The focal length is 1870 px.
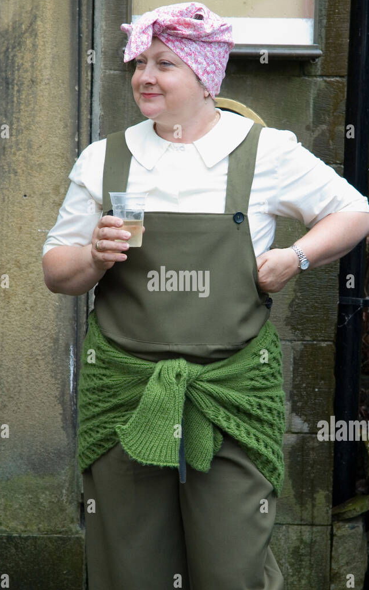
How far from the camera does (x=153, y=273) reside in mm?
4864

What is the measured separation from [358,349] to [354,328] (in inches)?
4.1

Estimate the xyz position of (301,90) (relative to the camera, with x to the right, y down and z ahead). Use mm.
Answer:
(434, -753, 6925)

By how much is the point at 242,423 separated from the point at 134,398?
294mm

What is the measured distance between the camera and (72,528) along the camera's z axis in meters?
7.32

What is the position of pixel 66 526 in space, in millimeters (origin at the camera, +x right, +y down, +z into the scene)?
(-462, 906, 7320)

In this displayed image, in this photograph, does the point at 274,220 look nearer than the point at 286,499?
Yes

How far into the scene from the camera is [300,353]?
7156mm

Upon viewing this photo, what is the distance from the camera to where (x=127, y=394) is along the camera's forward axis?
498 cm

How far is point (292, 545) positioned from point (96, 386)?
2485mm

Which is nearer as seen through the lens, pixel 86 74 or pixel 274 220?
pixel 274 220

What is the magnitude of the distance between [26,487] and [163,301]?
2.61 meters

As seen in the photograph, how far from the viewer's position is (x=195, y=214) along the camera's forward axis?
4.84m

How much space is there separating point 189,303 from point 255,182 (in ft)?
1.29

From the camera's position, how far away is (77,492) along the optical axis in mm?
7306

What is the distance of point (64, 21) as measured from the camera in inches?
273

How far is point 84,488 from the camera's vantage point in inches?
209

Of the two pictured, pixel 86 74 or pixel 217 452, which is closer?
pixel 217 452

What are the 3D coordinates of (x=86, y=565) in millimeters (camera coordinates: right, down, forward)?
(-383, 1058, 7323)

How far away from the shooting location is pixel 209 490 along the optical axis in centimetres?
493

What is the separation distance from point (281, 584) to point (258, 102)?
7.74 ft
